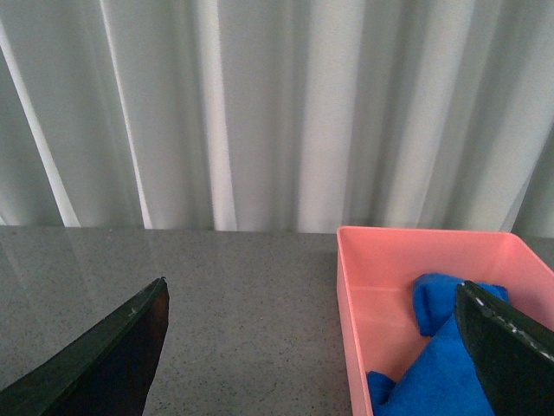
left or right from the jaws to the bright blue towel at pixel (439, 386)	Right.
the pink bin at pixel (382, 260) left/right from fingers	Right by 14.6 cm.
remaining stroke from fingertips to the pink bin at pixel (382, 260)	33.0 cm.
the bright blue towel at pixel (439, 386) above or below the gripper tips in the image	Below.
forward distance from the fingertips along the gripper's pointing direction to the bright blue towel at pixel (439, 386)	12.4 cm.
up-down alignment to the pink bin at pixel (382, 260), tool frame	Down by 24.7 cm.
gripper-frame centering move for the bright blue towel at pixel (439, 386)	Right by 14.7 cm, then down by 23.8 cm.
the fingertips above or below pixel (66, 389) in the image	Above.
